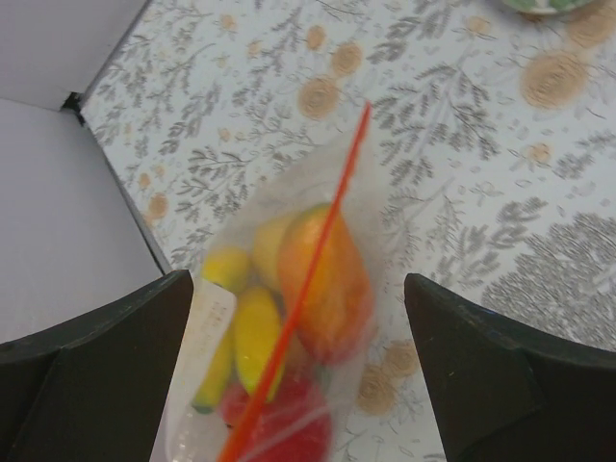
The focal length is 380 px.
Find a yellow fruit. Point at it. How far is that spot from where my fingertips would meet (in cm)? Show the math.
Where the fingertips would meet: at (297, 280), depth ≈ 14.9 cm
Yellow fruit: at (225, 269), depth ≈ 24.6 cm
Forward = object depth − fingertip depth = 24.6 − 14.9 = 9.7 cm
Right of the fingertips ≈ -4.7 cm
Down from the fingertips ≈ 0.4 cm
Straight-line distance = √(forward² + right² + down²) = √(9.7² + (-4.7)² + 0.4²) = 10.8 cm
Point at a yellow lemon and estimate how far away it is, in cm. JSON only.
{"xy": [270, 233], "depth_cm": 29.0}
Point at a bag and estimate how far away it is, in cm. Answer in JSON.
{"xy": [266, 379], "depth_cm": 17.1}
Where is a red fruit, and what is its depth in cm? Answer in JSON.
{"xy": [298, 418], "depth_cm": 20.7}
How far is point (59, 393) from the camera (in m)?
0.07
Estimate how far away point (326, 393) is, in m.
0.23
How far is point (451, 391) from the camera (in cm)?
10.4
